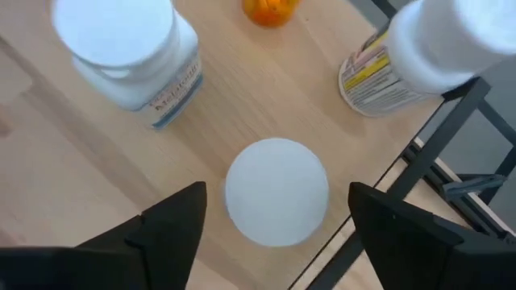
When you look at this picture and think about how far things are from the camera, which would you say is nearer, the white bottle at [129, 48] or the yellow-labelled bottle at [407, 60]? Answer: the white bottle
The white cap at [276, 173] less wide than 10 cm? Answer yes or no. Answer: yes
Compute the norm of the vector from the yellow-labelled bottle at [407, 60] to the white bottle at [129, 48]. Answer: ~124 mm
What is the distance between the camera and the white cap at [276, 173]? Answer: ~108 mm
